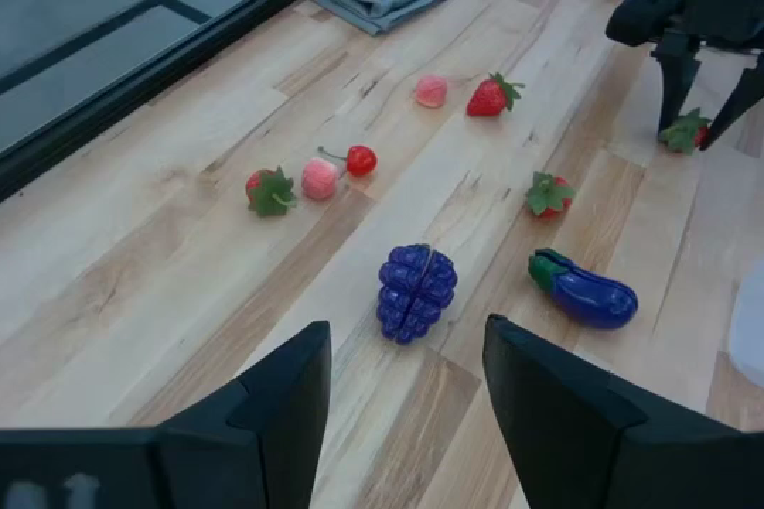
- Describe the eggplant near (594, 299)'s position with the gripper's fingertips as the reference point: three values x, y, z in cm, camera axes x right, y down, z forward.
= (14.3, 0.7, 19.0)
